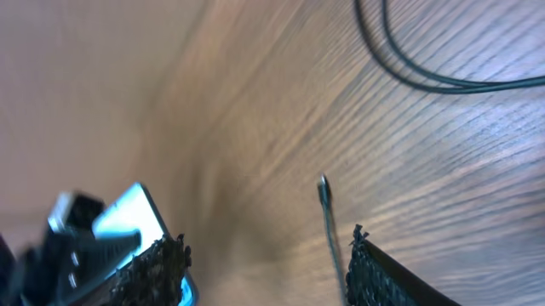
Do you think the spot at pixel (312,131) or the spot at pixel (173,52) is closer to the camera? spot at pixel (312,131)
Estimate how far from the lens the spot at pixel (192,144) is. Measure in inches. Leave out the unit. 18.3
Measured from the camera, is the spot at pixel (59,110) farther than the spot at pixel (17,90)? Yes.
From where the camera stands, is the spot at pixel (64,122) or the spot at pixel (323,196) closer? spot at pixel (323,196)
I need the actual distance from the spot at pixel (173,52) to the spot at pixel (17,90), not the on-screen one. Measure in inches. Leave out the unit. 9.8
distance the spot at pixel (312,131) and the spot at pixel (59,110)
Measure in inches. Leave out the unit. 19.0
